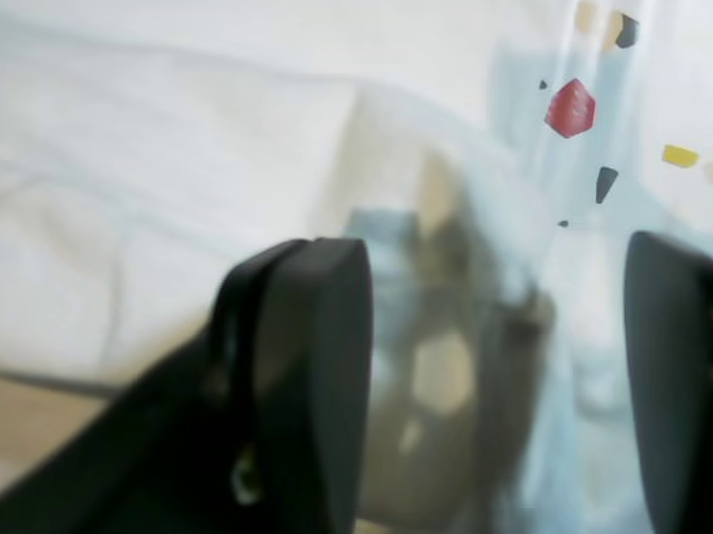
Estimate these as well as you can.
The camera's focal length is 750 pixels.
<question>does the spot at pixel (x=64, y=336) sit further than 0.1 meters away from the lens</question>
<answer>yes</answer>
<question>Estimate the true distance between the spot at pixel (x=193, y=173) and the spot at pixel (x=153, y=511). Reply in plain English.</question>
<answer>The real-world distance between the spot at pixel (x=193, y=173) and the spot at pixel (x=153, y=511) is approximately 0.116 meters.</answer>
<question>Can you see whether the spot at pixel (x=63, y=16) or the spot at pixel (x=153, y=511) is farther from the camera? Reply in plain English.</question>
<answer>Checking the spot at pixel (x=63, y=16) against the spot at pixel (x=153, y=511), the farther from the camera turns out to be the spot at pixel (x=63, y=16).</answer>
<question>Work out how far the spot at pixel (x=193, y=173) is from the camera's viewpoint. Reply in plain English.</question>
<answer>The distance from the camera to the spot at pixel (x=193, y=173) is 0.182 meters.</answer>
<question>Calculate the distance from the spot at pixel (x=384, y=161) to the spot at pixel (x=63, y=16). Reply in plain English.</question>
<answer>The actual distance between the spot at pixel (x=384, y=161) and the spot at pixel (x=63, y=16) is close to 0.079 meters.</answer>
<question>From this vantage point, how far off is the spot at pixel (x=615, y=504)? Reply in plain English.</question>
<answer>Judging by eye, the spot at pixel (x=615, y=504) is 0.174 meters from the camera.</answer>
